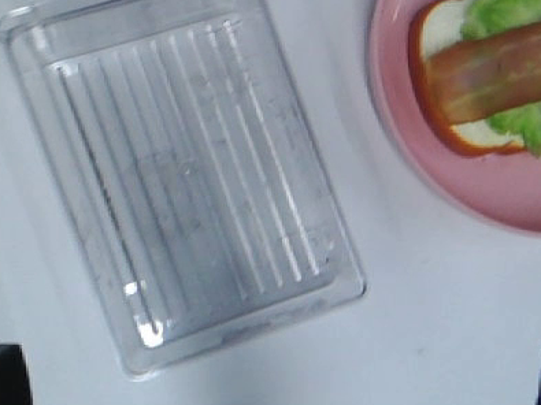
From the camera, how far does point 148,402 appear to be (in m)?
0.379

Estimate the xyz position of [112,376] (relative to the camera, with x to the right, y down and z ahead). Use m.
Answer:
(-0.087, 0.097, 0.378)

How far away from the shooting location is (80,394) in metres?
0.375

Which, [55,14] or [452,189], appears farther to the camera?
[452,189]

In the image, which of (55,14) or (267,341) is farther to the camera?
(267,341)

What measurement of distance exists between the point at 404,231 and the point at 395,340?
0.211 feet

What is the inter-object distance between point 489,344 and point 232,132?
0.199m

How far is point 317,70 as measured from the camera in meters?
0.403

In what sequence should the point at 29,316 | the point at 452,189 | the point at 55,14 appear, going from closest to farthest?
the point at 55,14 < the point at 29,316 < the point at 452,189

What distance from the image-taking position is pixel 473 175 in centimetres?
40.3

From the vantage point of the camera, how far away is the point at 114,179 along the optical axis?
1.261ft

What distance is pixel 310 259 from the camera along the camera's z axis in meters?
0.394

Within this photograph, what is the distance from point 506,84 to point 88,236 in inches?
9.86

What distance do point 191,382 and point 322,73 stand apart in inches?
7.69

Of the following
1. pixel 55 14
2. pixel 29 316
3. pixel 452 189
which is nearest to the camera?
pixel 55 14

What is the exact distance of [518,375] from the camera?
1.325 feet

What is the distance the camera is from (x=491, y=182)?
1.326 feet

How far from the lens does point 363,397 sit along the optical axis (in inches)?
15.47

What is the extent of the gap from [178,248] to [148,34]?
4.85 inches

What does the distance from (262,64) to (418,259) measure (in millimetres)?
148

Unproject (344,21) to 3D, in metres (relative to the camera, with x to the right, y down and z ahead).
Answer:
(0.044, -0.109, 0.406)

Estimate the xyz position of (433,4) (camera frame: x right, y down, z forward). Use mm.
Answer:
(95, -115, 395)
